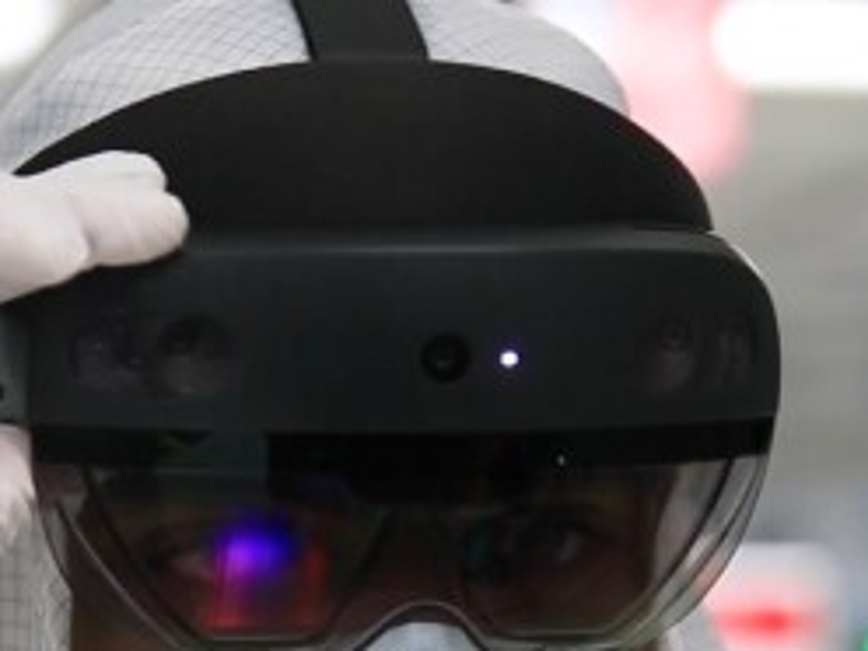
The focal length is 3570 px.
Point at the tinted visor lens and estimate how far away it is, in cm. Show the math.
Position in the image: (393, 533)
Opposite edges: (50, 533), (736, 533)
Size in the image = 736 − 50 = 686 px
Real size ≈ 17.0 cm
Distance = focal length × real size / size in the image = 3570 × 17.0 / 686 = 88.5 cm
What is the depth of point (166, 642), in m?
0.895
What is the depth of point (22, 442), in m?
0.879
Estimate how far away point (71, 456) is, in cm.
88.0
